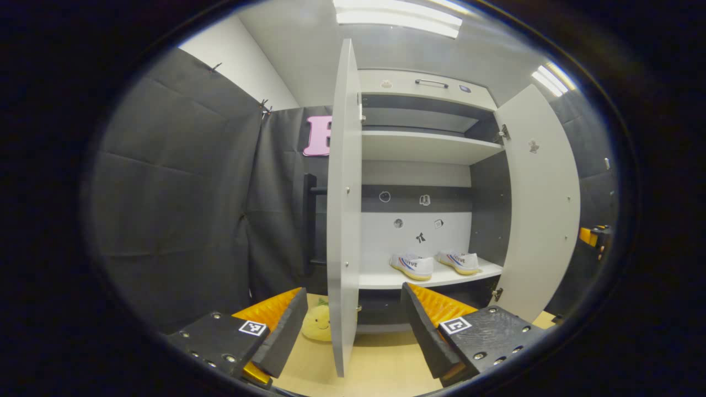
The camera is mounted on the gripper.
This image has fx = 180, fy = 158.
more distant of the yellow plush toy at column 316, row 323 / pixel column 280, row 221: Pixel column 280, row 221
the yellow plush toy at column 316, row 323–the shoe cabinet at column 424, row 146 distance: 908 millimeters
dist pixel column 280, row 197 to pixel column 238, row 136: 561 millimeters
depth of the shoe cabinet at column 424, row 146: 583 millimeters
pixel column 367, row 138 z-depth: 550 millimeters
